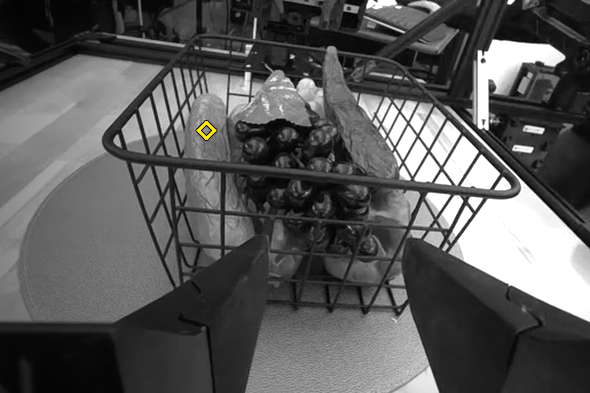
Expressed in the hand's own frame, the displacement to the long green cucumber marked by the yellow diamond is 87 millimeters left, 1 millimeter up and 191 millimeters forward.
